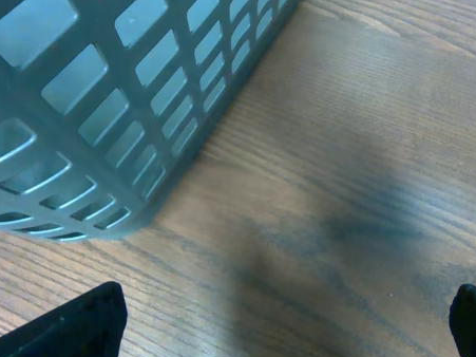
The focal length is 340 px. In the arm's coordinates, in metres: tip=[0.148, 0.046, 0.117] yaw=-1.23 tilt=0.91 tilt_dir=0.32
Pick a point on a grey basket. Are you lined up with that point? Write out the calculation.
Grey basket: pixel (43, 127)
Going straight down, the gripper lands at: (279, 327)
Offset right in the picture ≈ -0.076 m
Offset up in the picture ≈ 0.051 m
Picture right, in the arm's axes = (cos(yaw), sin(yaw)) = (cos(-1.23), sin(-1.23)) = (0.334, -0.942)
Picture up, in the arm's axes = (-sin(yaw), cos(yaw)) = (0.942, 0.334)
Move = offset right * picture right + offset up * picture up = -0.076 * (0.334, -0.942) + 0.051 * (0.942, 0.334) = (0.023, 0.089) m
Goal = tip + move = (0.148, 0.046) + (0.023, 0.089) = (0.171, 0.135) m
Distance to move = sqrt(0.023^2 + 0.089^2) = 0.092 m
Lined up (within 0.02 m)? 0.092 >= 0.02, so no
